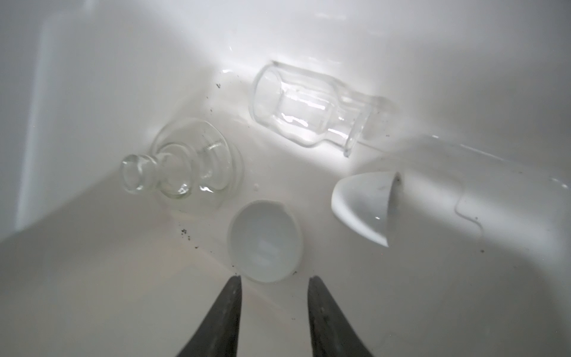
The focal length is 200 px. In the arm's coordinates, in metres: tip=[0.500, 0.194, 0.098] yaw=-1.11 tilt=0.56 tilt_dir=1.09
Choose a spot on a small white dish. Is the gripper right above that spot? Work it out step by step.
Small white dish: at (365, 197)
Going straight down, the gripper lands at: (306, 234)
Error right in the picture ≈ 0.046 m
Error up in the picture ≈ 0.032 m
Picture right, in the arm's axes = (cos(yaw), sin(yaw)) = (cos(-1.11), sin(-1.11)) = (0.445, -0.896)
Picture up, in the arm's axes = (-sin(yaw), cos(yaw)) = (0.896, 0.445)
Move = error right · picture right + error up · picture up = 0.046 · (0.445, -0.896) + 0.032 · (0.896, 0.445) = (0.049, -0.027) m
New position = tip + move = (0.500, 0.194) + (0.049, -0.027) = (0.549, 0.167) m
Distance to move = √(0.049² + (-0.027)²) = 0.056 m
Lined up (within 0.02 m)? 0.056 ≥ 0.02, so no
